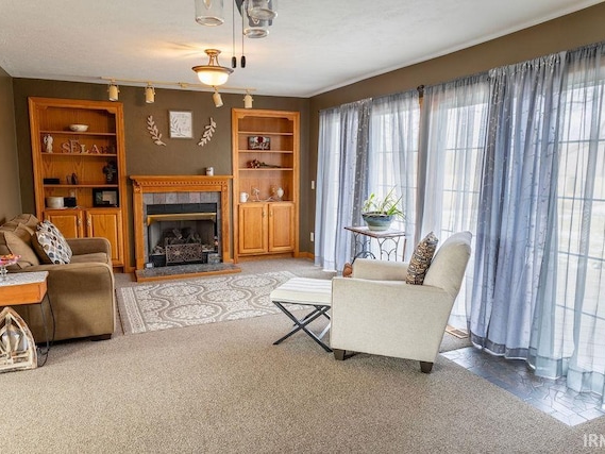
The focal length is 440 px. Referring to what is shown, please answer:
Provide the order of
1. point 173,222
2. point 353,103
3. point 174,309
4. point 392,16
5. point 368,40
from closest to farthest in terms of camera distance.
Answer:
point 392,16
point 368,40
point 174,309
point 353,103
point 173,222

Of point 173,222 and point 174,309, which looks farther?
point 173,222

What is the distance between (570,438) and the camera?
2.36 metres

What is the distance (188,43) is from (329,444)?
3.29 metres

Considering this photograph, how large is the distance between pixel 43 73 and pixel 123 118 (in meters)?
1.03

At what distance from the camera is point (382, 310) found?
3.07 metres

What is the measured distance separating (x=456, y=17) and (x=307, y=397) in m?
2.78

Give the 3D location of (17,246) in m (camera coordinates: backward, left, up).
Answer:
(-3.49, 2.29, -0.15)

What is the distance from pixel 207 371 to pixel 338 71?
3513mm

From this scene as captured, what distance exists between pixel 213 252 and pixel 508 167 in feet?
14.2

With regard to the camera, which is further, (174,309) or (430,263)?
(174,309)

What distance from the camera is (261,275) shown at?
5819mm

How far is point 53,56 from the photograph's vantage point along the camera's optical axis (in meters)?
4.28

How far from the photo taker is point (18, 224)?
13.0 feet

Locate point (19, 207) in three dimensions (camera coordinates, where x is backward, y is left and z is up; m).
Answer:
(-5.33, 3.46, 0.23)

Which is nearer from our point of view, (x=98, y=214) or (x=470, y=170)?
(x=470, y=170)

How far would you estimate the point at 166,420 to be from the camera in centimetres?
248

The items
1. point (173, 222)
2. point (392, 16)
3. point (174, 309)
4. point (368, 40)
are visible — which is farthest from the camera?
point (173, 222)

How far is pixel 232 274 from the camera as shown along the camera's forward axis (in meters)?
5.85

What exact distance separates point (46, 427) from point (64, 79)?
4482 mm

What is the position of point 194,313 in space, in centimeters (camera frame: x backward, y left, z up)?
(-431, 107, -85)

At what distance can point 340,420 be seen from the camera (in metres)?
2.50

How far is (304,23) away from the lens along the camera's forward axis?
3.25 meters
